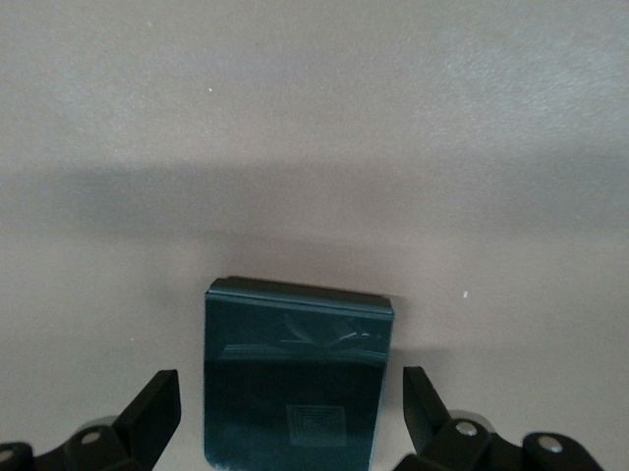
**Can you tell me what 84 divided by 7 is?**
84 divided by 7 is 12.

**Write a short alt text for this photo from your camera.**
A shiny dark teal rectangular object on a plain grey surface between two black gripper fingers.

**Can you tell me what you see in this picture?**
A glossy, dark teal, box-like object rests on a plain greyish surface, with my two black gripper fingers on either side of it at the bottom of the view.

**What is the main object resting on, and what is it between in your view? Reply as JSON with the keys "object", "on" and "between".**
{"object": "dark teal box-like object", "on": "plain greyish surface", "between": "two black gripper fingers"}

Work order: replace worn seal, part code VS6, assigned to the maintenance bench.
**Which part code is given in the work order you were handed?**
The part code in the work order is VS6.

